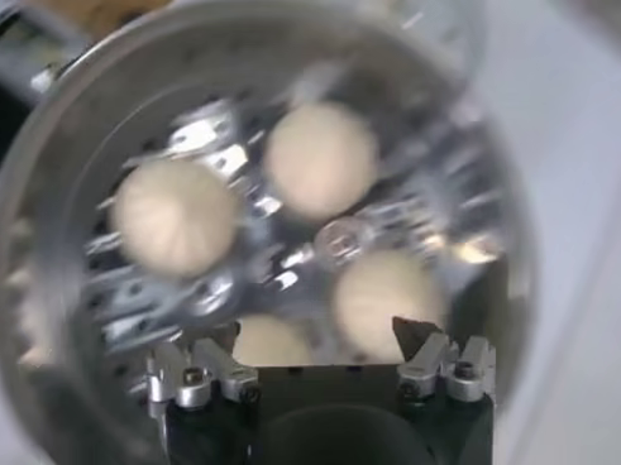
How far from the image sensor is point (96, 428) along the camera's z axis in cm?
21.9

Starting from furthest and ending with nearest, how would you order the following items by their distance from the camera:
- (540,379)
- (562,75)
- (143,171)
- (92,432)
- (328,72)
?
1. (562,75)
2. (540,379)
3. (328,72)
4. (143,171)
5. (92,432)

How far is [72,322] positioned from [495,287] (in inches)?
9.84

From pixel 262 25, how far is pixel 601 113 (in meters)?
0.525

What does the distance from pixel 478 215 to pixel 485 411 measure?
0.159 meters

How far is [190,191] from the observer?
0.249m

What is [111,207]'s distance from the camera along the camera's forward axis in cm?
25.7

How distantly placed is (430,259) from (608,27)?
0.559 m

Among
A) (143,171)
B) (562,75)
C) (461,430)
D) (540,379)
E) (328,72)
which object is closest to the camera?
(461,430)

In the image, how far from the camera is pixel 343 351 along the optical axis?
0.931 feet

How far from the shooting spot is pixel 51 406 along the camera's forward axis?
19.6 cm

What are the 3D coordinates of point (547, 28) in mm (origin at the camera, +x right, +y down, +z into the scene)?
(319, -275, 566)

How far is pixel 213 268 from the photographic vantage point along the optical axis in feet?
0.884

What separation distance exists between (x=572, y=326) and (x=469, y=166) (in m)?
0.353

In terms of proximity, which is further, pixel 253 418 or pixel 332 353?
pixel 332 353

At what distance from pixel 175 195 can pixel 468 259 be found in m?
0.187

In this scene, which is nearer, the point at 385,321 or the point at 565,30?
the point at 385,321

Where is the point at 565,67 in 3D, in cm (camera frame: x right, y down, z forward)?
(34.3, -22.1, 56.2)

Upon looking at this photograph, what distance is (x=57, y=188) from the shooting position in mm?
227

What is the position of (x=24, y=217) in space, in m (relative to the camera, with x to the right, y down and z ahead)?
(-0.140, -0.007, 0.203)

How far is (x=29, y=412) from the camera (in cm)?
18.1

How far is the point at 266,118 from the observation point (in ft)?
0.941
